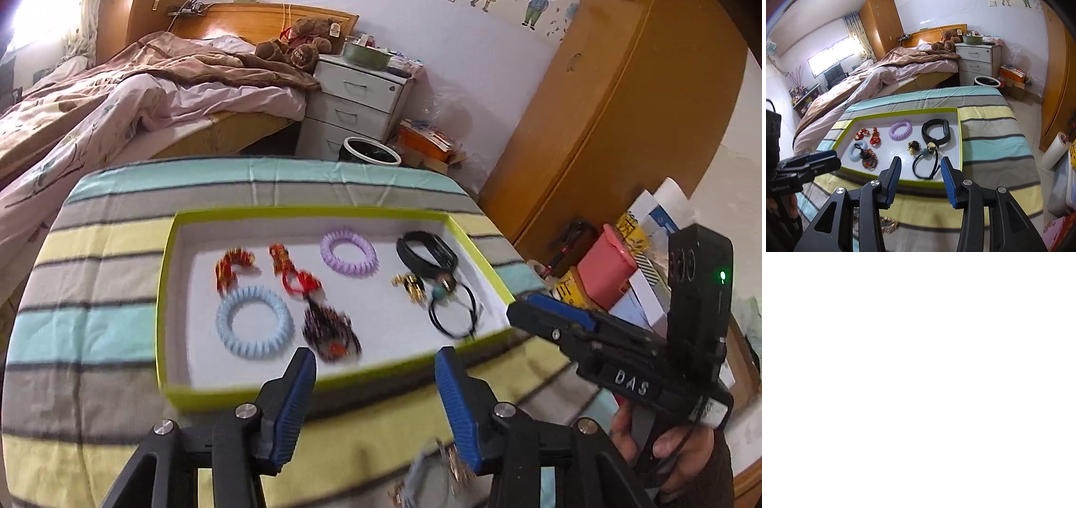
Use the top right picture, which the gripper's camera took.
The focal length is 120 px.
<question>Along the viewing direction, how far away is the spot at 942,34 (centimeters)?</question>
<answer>The spot at 942,34 sits 107.7 cm from the camera.</answer>
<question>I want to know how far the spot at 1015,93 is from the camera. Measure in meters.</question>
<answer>The estimated depth of the spot at 1015,93 from the camera is 0.948 m.</answer>
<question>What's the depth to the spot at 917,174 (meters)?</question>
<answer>The spot at 917,174 has a depth from the camera of 0.179 m.</answer>
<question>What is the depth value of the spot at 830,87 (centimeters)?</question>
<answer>The spot at 830,87 appears at a camera distance of 186.8 cm.</answer>
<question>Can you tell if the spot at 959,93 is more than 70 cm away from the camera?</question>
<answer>no</answer>
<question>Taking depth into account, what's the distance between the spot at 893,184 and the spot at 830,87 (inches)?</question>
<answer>A straight line from the spot at 893,184 to the spot at 830,87 would be 107.6 in long.</answer>
